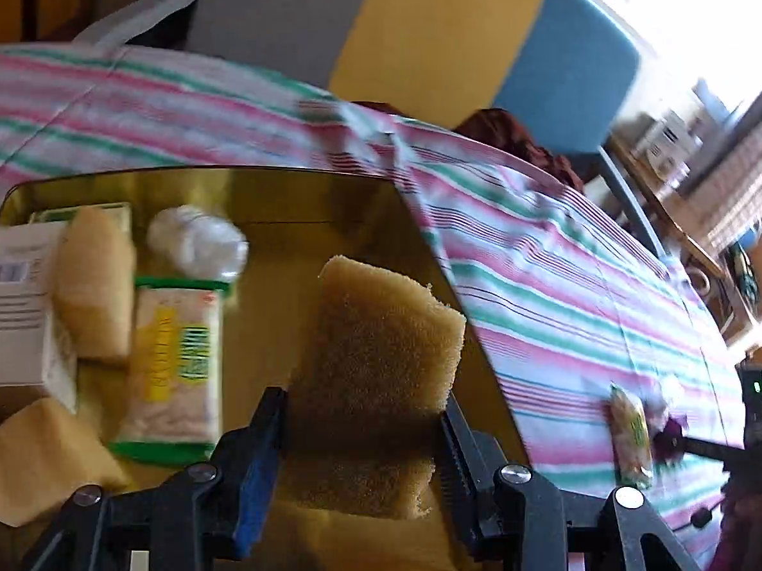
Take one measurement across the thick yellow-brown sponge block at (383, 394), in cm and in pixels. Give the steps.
Actual span ≈ 4.2 cm
Edges: (294, 373), (443, 409)
Apparent span = √((443 - 294)² + (409 - 373)²) = 153 px
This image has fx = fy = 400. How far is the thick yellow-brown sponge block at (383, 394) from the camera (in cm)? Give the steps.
Distance from the camera = focal length · actual span / apparent span = 400 · 4.2 / 153 = 11.0 cm
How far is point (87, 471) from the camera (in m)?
0.113
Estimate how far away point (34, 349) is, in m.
0.131
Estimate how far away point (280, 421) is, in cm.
9.9
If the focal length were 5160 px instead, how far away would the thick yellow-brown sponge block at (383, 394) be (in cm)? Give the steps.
Distance from the camera = focal length · actual span / apparent span = 5160 · 4.2 / 153 = 141.6 cm
